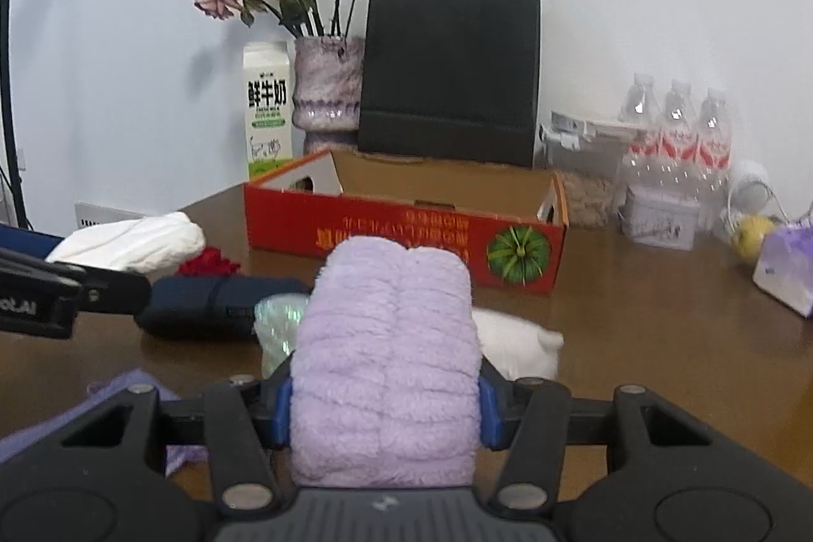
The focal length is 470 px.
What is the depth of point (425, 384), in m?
0.101
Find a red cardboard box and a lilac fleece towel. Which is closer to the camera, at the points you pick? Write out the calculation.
Red cardboard box: pixel (421, 208), depth ≈ 42.2 cm
Lilac fleece towel: pixel (386, 353), depth ≈ 10.7 cm
Compare the depths: 10.7 < 42.2
Closer: lilac fleece towel
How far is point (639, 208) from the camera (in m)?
0.550
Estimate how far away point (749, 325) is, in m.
0.361
